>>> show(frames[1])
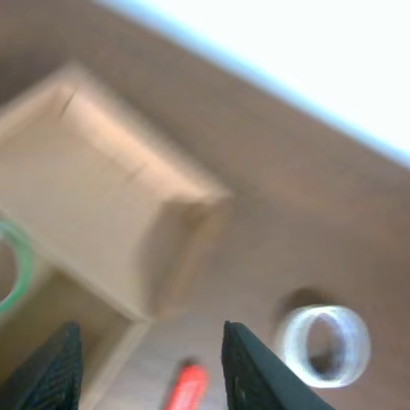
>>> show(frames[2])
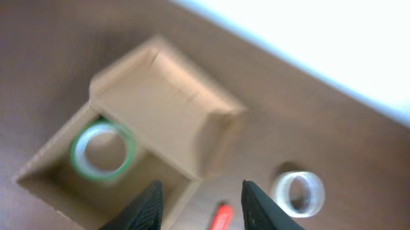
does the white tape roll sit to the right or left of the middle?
Right.

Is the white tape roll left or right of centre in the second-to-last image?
Right.

